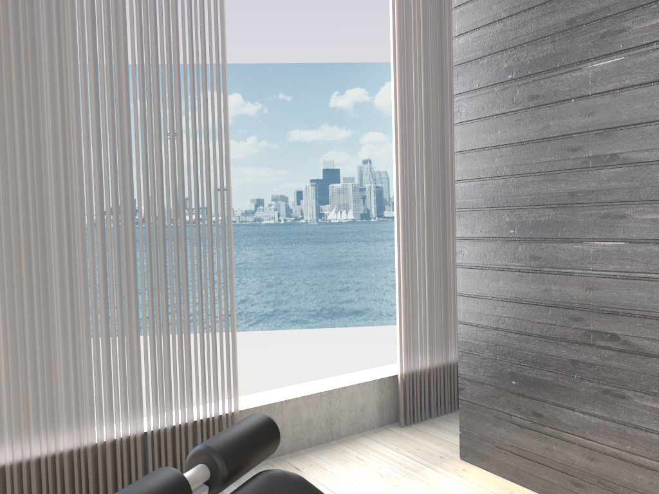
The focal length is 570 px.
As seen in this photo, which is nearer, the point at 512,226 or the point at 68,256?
the point at 68,256

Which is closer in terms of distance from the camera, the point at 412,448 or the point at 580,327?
the point at 580,327

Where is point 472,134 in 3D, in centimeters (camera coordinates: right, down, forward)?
(61, -48, 245)

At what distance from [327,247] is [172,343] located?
1162 inches

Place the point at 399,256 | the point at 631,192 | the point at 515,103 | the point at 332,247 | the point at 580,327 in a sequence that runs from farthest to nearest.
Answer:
1. the point at 332,247
2. the point at 399,256
3. the point at 515,103
4. the point at 580,327
5. the point at 631,192

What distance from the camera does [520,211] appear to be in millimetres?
2267

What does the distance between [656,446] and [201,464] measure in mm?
1628

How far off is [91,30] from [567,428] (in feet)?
7.57

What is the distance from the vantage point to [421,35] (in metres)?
3.07

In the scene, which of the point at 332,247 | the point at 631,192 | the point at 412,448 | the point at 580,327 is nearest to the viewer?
the point at 631,192

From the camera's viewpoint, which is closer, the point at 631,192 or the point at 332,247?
the point at 631,192

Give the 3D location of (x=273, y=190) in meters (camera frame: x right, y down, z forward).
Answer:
(-3.10, -3.14, 31.46)

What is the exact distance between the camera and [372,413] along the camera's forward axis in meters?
3.00

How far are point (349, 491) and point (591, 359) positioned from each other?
108 centimetres

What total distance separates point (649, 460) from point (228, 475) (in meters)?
1.61

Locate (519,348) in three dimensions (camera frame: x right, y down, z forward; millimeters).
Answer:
(767, 411, 2302)

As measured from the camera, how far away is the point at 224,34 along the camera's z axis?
2401mm

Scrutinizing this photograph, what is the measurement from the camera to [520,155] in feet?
7.40

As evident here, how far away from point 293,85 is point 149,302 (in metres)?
30.5

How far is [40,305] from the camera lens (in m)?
2.04

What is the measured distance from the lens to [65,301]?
212cm

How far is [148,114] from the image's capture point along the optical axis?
2.23 meters

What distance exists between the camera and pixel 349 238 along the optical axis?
31898 millimetres
